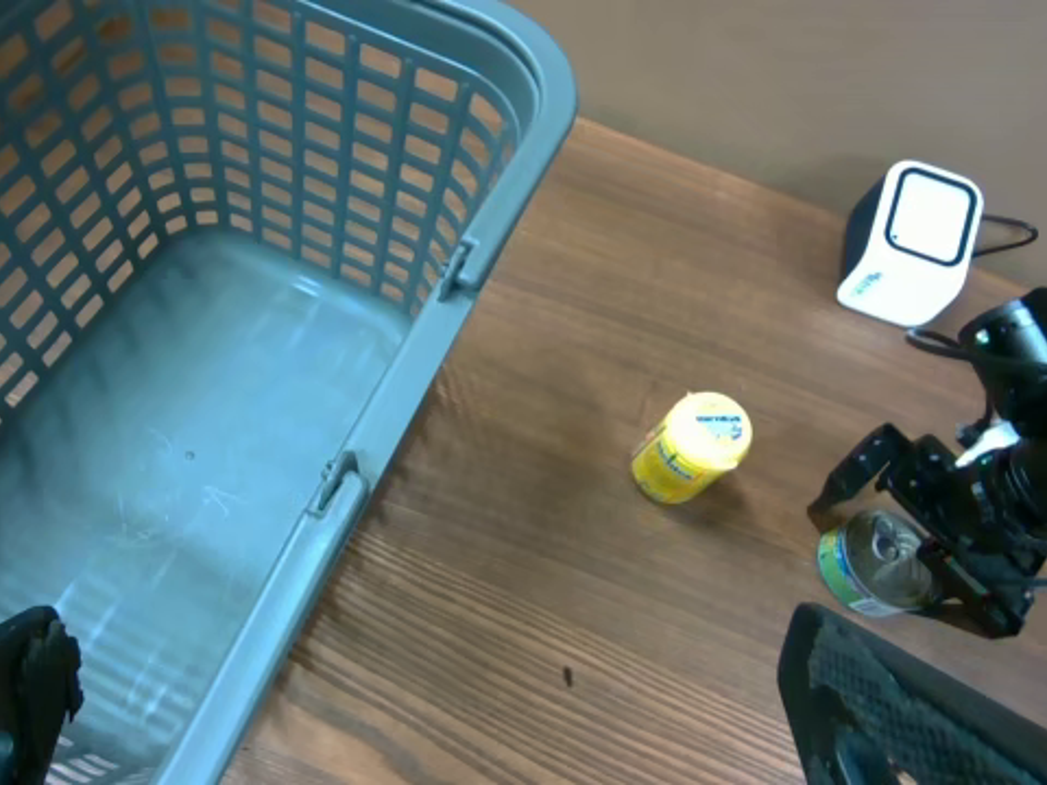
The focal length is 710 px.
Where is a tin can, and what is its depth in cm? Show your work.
Pixel: (692, 450)
Edge pixels: (664, 420), (719, 476)
Span in pixels = sqrt((719 - 664)**2 + (476 - 420)**2) = 78 px
True span ~ 5.2 cm
Depth = focal length * true span / span in pixels = 710 * 5.2 / 78 = 47.3 cm
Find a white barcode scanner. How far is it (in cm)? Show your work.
Pixel: (915, 219)
Edge pixels: (884, 320), (935, 167)
Span in pixels = sqrt((935 - 884)**2 + (320 - 167)**2) = 161 px
True span ~ 14.2 cm
Depth = focal length * true span / span in pixels = 710 * 14.2 / 161 = 62.6 cm
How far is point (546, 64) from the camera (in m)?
0.345
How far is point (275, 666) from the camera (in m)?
0.206
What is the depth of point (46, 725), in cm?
9.0
